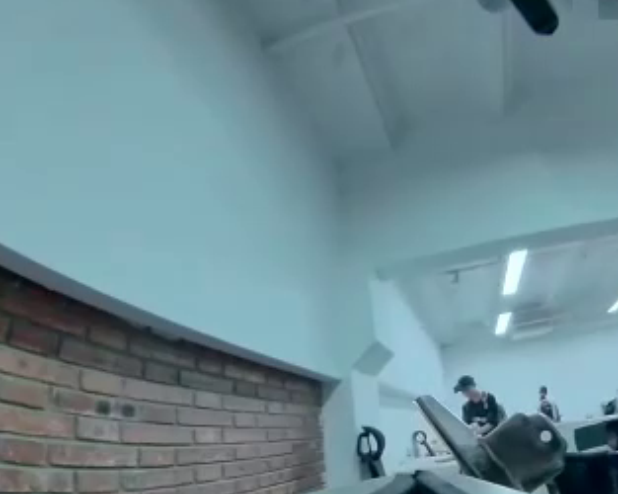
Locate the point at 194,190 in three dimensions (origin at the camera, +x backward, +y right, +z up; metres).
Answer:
(-1.019, -0.371, 0.187)

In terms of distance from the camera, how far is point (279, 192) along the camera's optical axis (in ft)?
5.041

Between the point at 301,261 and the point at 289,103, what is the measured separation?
1038mm

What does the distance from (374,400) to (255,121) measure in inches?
67.18

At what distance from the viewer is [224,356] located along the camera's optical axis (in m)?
1.085

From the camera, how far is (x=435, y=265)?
1942 millimetres

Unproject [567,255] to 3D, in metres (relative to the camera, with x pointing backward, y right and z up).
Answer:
(-3.083, 3.409, 0.073)

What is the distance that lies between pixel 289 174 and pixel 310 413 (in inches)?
50.03

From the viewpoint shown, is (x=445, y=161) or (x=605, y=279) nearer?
(x=445, y=161)

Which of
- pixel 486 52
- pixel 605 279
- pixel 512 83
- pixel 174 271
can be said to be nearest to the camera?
pixel 174 271

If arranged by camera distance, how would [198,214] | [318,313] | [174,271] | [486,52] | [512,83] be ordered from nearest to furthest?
[174,271]
[198,214]
[318,313]
[486,52]
[512,83]

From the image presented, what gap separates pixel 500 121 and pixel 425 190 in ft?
2.926

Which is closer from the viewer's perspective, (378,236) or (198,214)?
(198,214)

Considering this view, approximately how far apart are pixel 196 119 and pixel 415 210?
57.97 inches

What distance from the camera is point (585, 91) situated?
1.808 metres

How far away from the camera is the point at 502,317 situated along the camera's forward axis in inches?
164.41

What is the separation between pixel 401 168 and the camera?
7.459 ft

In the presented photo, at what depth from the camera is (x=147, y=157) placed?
0.876 m

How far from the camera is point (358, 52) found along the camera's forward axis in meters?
1.825

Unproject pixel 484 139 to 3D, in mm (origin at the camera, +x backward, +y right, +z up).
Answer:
(-2042, 1268, 895)

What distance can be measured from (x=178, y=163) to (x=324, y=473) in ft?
5.007

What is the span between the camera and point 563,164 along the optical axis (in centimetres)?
163.5
